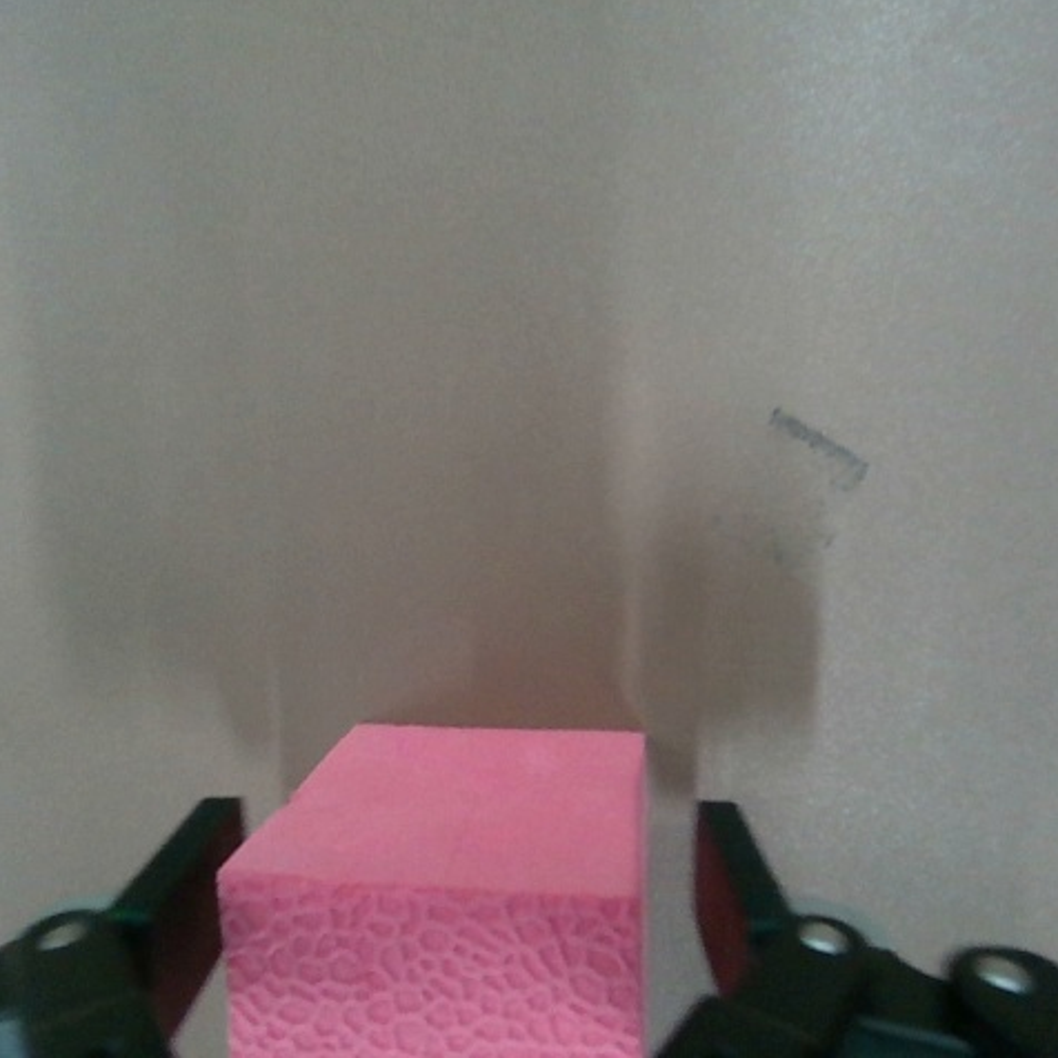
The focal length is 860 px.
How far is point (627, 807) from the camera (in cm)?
13.2
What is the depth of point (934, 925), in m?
0.165
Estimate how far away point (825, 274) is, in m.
0.151
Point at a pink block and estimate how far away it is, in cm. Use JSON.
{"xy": [438, 901], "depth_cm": 10.8}
